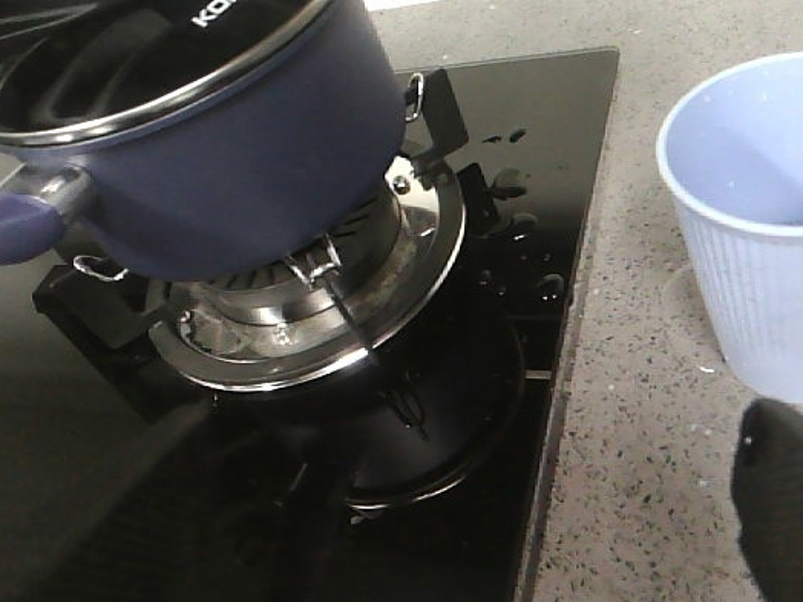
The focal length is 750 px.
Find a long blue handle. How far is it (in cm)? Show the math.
Position in the image: (26, 225)
Opposite edges: (28, 196), (28, 258)
Size in pixels = 258 − 196 = 62 px
Actual size ≈ 2.1 cm
Depth = focal length × actual size ÷ size in pixels = 750 × 2.1 ÷ 62 = 25.4 cm
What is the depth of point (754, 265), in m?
0.222
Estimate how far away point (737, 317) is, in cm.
25.3
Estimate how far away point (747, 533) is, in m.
0.106
